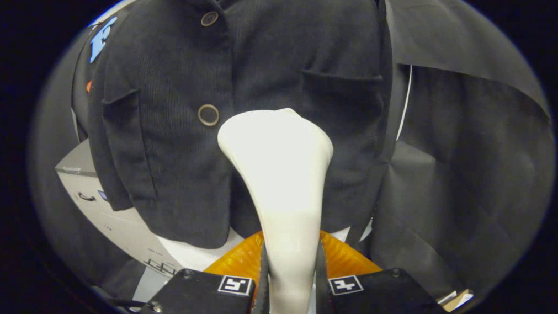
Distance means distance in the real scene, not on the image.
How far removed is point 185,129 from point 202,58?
0.084m

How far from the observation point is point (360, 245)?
3.174 feet

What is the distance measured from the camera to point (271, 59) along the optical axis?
149 millimetres

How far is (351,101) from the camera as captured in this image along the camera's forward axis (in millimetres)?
163

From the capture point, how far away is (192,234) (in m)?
0.177

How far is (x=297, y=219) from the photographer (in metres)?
0.110

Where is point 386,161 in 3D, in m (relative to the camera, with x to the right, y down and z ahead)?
(0.486, 0.021, 0.706)

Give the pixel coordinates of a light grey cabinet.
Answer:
(102,208)

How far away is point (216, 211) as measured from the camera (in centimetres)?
17.9

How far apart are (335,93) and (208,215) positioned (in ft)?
0.656

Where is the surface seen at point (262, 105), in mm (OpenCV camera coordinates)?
(-17, -57, 165)

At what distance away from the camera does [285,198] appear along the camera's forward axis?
0.378 feet

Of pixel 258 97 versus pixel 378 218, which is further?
pixel 378 218

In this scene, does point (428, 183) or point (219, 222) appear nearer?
point (219, 222)

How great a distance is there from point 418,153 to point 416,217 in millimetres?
337

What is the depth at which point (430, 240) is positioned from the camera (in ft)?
1.594

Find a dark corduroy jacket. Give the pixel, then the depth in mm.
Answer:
(290,53), 147 mm

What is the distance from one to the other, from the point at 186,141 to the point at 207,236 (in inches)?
4.98

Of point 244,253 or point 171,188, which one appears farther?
point 171,188

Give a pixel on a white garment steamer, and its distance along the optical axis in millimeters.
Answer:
(282, 180), 120 millimeters
